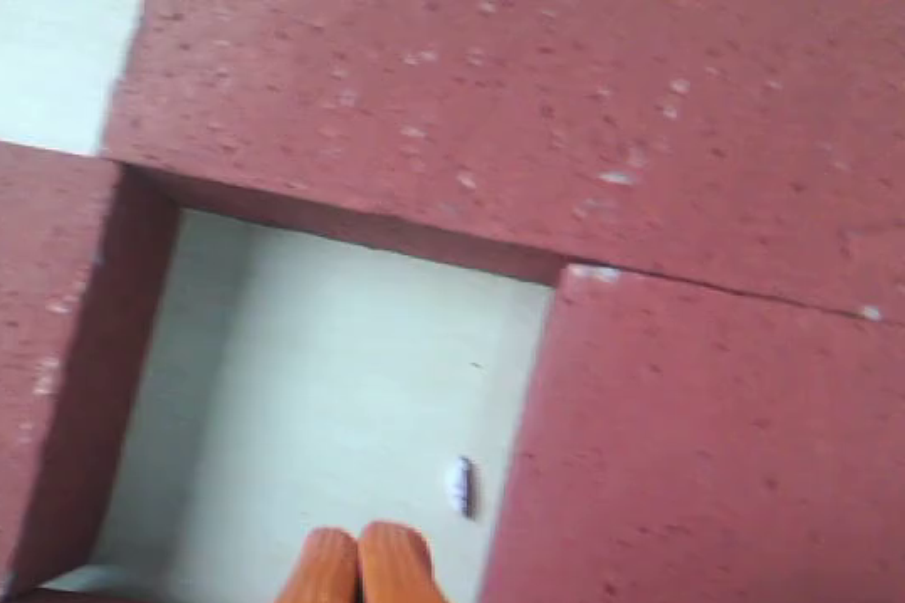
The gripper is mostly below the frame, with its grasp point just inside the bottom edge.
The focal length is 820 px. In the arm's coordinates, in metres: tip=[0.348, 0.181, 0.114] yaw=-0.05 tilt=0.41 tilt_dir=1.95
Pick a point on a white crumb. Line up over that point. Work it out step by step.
White crumb: pixel (464, 487)
Going straight down, the gripper lands at: (430, 479)
Gap right in the picture ≈ 0.010 m
Gap up in the picture ≈ -0.001 m
Picture right, in the arm's axes = (cos(yaw), sin(yaw)) = (cos(-0.05), sin(-0.05)) = (0.999, -0.050)
Picture up, in the arm's axes = (-sin(yaw), cos(yaw)) = (0.050, 0.999)
Move = gap right × picture right + gap up × picture up = 0.010 × (0.999, -0.050) + (-0.001) × (0.050, 0.999) = (0.010, -0.001) m
Target = tip + move = (0.348, 0.181) + (0.010, -0.001) = (0.358, 0.180) m
Distance to move = √(0.010² + (-0.001)²) = 0.010 m
Lined up before the move (within 0.02 m)? 0.010 < 0.02, so yes
